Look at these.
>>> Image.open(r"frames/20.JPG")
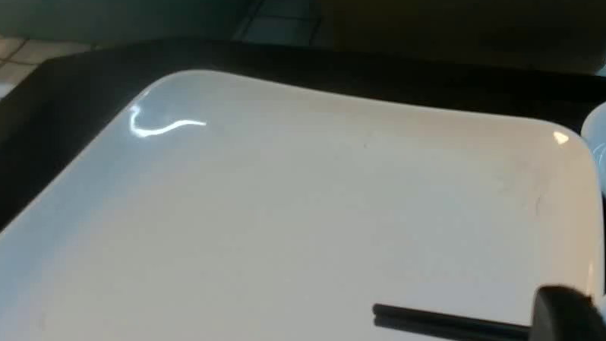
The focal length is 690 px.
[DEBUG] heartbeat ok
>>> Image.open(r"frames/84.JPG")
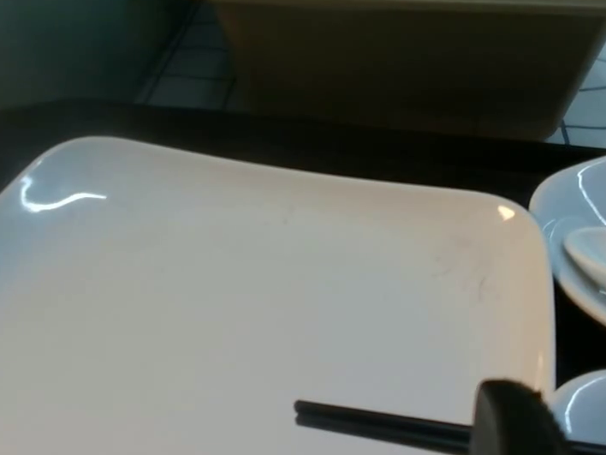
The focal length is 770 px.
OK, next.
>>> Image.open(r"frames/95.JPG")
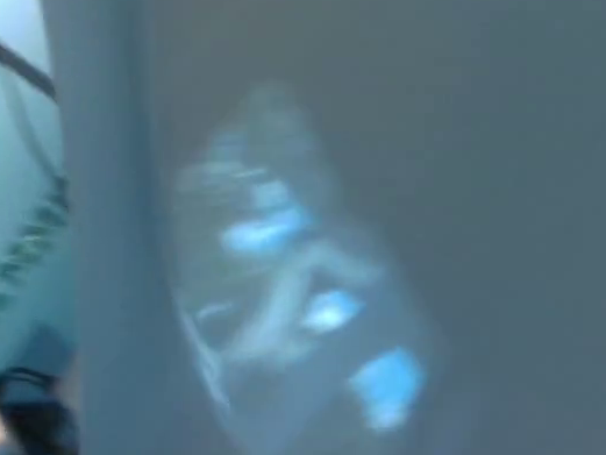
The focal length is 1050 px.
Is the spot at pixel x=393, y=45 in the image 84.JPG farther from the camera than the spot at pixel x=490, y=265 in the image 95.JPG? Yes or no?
Yes
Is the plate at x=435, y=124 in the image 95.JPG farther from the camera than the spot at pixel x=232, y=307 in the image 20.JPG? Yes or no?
No
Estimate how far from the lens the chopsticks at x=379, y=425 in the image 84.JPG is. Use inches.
9.6
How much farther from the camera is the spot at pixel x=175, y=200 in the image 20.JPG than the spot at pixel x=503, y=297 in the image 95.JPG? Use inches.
5.7
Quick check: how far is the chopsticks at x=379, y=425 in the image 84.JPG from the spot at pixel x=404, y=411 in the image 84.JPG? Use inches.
1.6
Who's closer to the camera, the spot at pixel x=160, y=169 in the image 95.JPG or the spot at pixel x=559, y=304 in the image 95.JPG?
spot at pixel x=559, y=304 in the image 95.JPG
